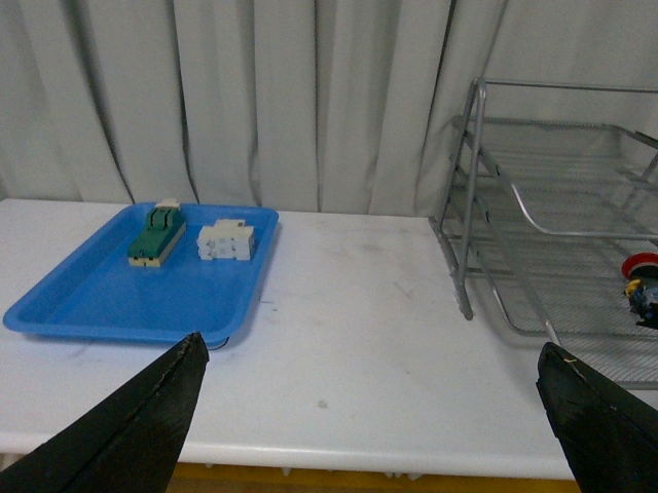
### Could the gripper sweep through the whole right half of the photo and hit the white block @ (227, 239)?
No.

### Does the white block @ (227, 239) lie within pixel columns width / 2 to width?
No.

